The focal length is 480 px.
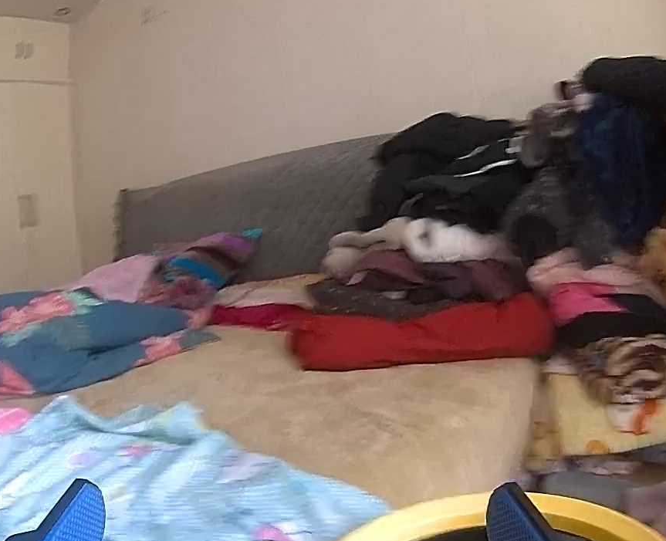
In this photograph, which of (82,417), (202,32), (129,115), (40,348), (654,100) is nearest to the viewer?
(82,417)

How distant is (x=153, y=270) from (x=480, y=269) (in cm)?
115.6

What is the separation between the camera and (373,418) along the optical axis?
0.62 metres

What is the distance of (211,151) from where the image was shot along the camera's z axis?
2296mm

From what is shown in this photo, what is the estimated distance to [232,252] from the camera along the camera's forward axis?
1.81 metres

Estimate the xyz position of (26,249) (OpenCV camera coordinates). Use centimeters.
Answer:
(-198.0, -21.7, 263.9)

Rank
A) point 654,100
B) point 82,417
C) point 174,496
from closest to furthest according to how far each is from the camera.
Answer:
point 174,496
point 82,417
point 654,100

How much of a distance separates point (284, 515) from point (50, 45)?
363.5cm

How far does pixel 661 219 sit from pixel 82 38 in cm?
357.4

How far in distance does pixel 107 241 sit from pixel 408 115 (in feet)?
6.80

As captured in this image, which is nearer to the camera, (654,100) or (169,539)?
(169,539)

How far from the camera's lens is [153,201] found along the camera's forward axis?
2288 millimetres

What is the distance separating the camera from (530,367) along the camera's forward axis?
0.88 meters

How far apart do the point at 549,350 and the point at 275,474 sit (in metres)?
0.70

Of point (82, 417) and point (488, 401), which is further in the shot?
point (488, 401)

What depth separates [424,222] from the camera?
1.07 m

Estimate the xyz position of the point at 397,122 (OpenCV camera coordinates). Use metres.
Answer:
(0.256, -0.592, 1.807)

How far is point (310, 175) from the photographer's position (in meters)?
1.79

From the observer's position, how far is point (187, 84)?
235.6 cm

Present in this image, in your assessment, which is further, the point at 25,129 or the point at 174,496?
the point at 25,129

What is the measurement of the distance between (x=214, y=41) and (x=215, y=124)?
0.48 meters

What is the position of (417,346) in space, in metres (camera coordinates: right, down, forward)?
(0.157, 0.139, 0.864)

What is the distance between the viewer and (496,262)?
0.99 m
